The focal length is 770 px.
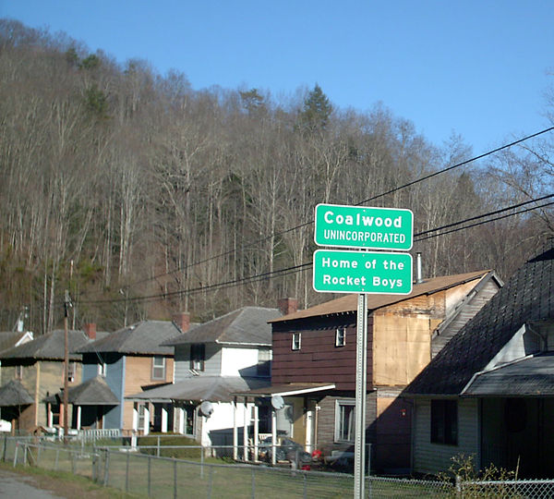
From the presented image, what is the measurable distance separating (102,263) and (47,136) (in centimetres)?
1264

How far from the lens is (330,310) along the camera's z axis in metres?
31.0

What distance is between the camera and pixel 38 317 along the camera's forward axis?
67.8 meters

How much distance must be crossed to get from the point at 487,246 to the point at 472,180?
4.78 metres

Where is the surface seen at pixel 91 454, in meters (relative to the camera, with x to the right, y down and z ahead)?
(-5.45, 6.02, 22.56)

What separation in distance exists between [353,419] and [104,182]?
47.4 metres

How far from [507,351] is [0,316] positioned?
185 feet

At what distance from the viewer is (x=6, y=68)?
73.3m

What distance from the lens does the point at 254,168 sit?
6525 centimetres

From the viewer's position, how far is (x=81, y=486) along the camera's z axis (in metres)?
20.4

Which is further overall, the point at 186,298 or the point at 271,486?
the point at 186,298

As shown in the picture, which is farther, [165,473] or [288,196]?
[288,196]

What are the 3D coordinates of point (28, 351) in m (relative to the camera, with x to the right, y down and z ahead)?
(-16.65, 6.83, 51.28)

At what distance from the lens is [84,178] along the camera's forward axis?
227 ft

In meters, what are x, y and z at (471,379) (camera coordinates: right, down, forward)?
(5.02, 3.35, 19.81)

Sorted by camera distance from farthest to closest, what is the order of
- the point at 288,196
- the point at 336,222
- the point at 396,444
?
1. the point at 288,196
2. the point at 396,444
3. the point at 336,222

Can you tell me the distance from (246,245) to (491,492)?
5257 centimetres

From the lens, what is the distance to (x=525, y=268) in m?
24.1

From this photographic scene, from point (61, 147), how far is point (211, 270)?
17850mm

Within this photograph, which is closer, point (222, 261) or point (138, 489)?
point (138, 489)

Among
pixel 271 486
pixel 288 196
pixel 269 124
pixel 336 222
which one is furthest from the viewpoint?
pixel 269 124

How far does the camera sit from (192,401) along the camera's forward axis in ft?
116

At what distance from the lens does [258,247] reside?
6194 centimetres
